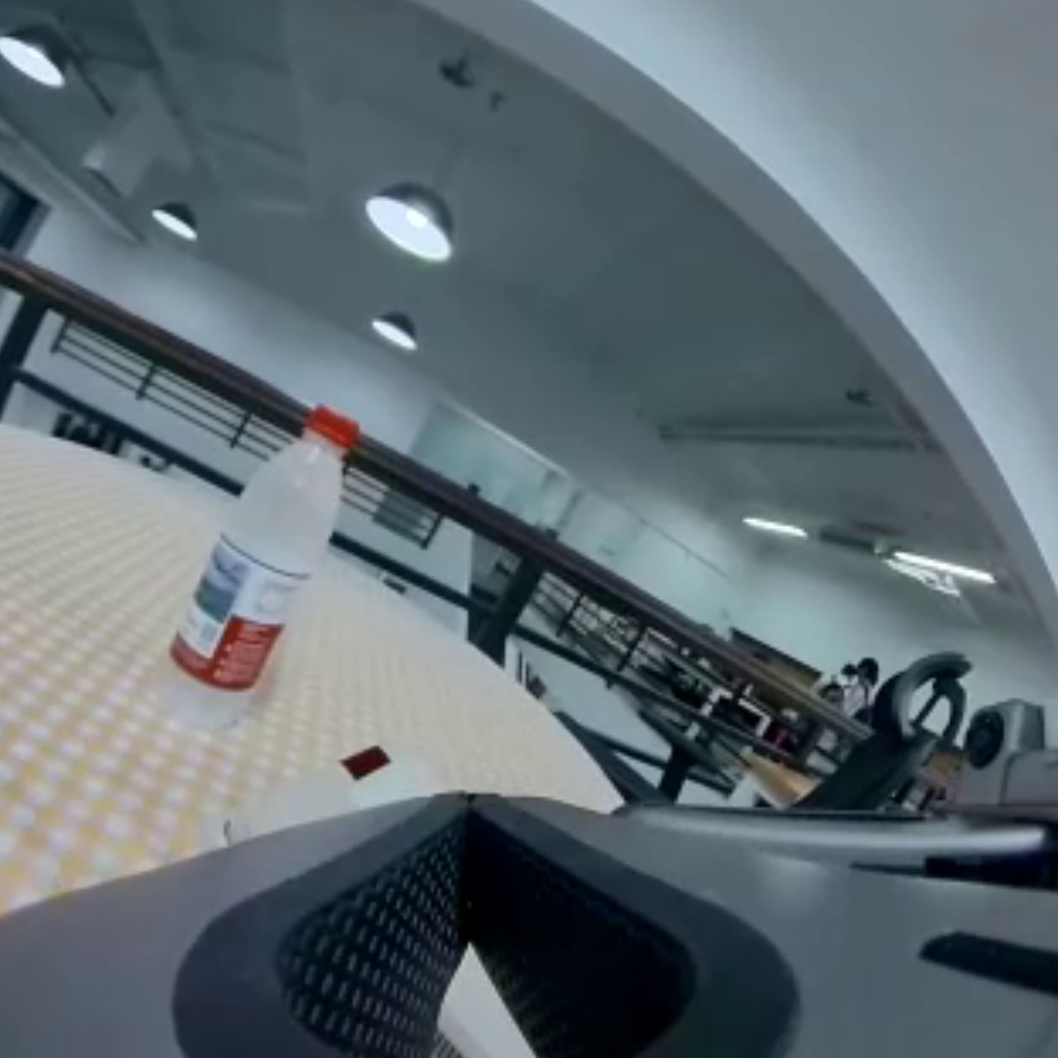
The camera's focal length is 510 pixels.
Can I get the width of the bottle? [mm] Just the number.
62
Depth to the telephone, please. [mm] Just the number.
178
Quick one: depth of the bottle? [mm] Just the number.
292
